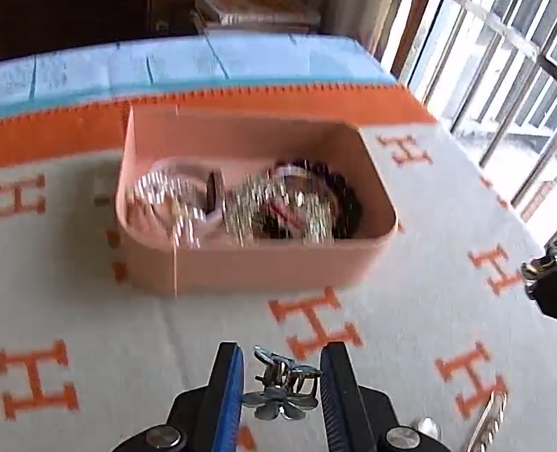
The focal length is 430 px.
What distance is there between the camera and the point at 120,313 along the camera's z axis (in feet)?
0.80

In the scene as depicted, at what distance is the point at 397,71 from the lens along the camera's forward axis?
1.04 metres

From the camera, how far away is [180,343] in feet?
0.78

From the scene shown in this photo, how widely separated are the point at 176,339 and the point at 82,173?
161 mm

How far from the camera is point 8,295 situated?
0.23m

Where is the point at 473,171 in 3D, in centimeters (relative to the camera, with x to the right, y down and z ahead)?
(20.1, -5.8, 41.0)

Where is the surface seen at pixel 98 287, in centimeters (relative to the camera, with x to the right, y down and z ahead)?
(-11.3, 3.8, 25.2)

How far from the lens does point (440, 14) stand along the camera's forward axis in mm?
888

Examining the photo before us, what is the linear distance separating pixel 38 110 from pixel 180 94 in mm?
141

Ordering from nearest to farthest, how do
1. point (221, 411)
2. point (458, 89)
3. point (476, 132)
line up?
point (221, 411) < point (458, 89) < point (476, 132)

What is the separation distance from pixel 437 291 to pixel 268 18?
0.74 meters

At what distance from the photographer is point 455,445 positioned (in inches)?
8.74

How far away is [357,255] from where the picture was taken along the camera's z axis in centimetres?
26.0

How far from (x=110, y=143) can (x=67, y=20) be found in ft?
3.48

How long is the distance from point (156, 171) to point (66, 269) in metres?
0.09

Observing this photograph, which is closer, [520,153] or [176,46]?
[176,46]

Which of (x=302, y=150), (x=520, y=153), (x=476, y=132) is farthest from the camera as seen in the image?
(x=520, y=153)

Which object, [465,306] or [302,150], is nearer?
[465,306]

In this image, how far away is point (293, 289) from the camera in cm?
27.8

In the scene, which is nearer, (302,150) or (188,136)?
(188,136)

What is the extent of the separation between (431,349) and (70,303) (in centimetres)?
23.4

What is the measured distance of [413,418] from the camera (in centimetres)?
23.1

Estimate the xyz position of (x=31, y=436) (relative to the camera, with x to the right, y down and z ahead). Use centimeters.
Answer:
(-13.3, 11.1, 18.2)
